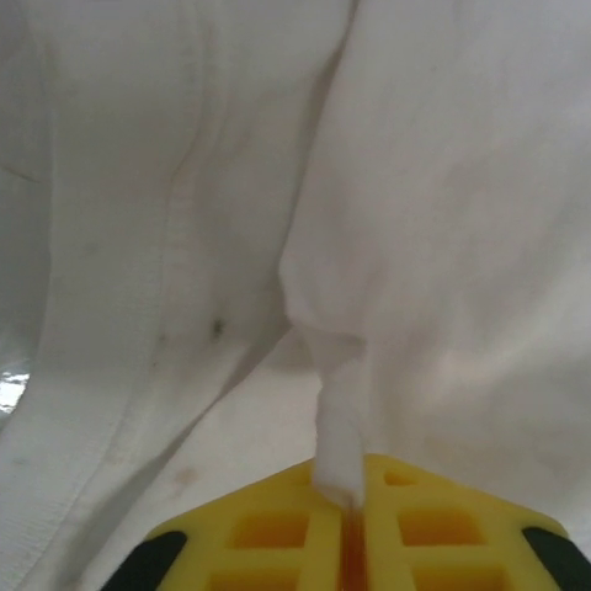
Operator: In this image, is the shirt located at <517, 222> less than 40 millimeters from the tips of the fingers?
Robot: no
